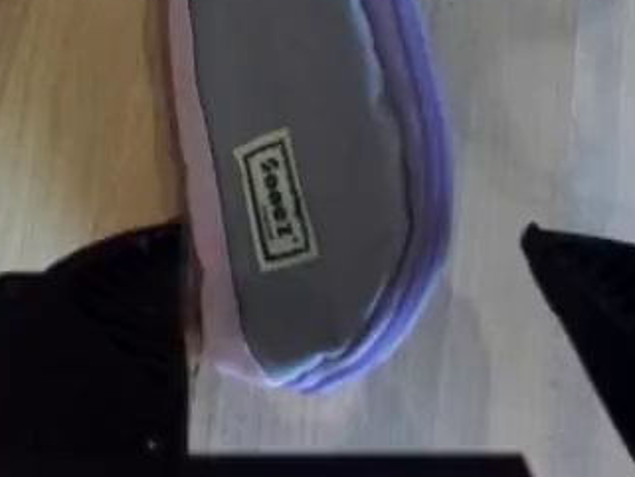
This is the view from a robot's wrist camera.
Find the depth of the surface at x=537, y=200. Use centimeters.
Somewhere near 32 centimeters.
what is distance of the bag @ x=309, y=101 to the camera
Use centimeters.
The camera is 20 centimeters from the bag @ x=309, y=101.
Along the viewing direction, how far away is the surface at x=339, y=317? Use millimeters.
It's about 204 millimeters away.
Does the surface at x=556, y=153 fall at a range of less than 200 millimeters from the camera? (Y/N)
N
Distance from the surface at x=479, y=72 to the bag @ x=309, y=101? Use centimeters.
14 centimeters
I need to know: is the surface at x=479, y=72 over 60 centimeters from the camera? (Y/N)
N
